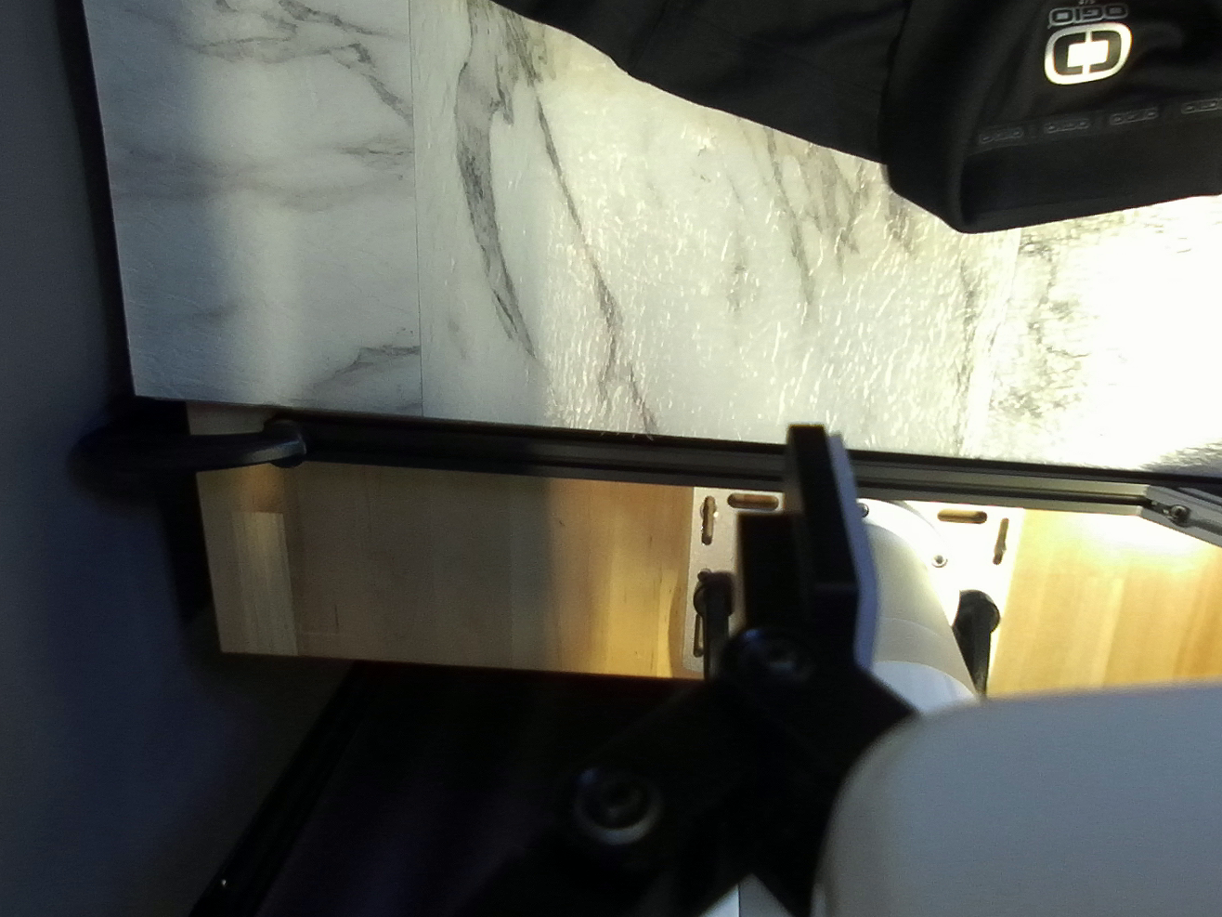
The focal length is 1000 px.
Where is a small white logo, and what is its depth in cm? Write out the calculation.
Position in the image: (1090, 47)
Edges: (1044, 58), (1130, 48)
Span in the image = sqrt((1130 - 1044)^2 + (58 - 48)^2) = 87 px
True span ≈ 4.0 cm
Distance = focal length * true span / span in the image = 1000 * 4.0 / 87 = 46.0 cm
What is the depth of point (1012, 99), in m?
0.478
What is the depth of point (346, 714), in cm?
89.4
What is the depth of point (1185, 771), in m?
0.070
